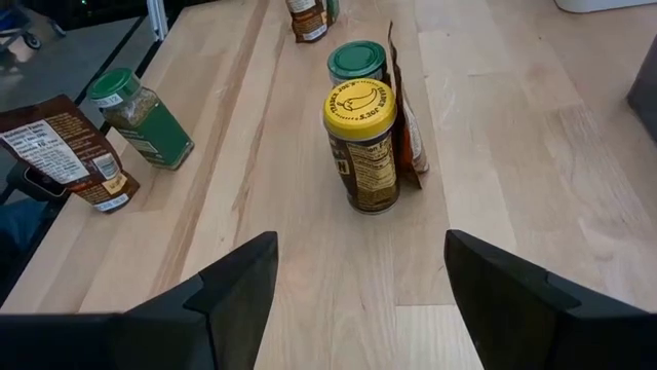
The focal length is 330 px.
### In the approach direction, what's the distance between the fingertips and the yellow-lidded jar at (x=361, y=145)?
11.9cm

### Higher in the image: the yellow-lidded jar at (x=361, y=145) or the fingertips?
the yellow-lidded jar at (x=361, y=145)

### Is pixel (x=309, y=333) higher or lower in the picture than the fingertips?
lower

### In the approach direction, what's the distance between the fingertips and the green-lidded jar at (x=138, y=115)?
22.4cm

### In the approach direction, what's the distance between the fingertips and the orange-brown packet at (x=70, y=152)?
20.7cm

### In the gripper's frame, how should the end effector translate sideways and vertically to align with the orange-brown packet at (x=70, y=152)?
25.8cm to the left, 2.4cm down

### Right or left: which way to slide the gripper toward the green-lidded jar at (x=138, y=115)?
left

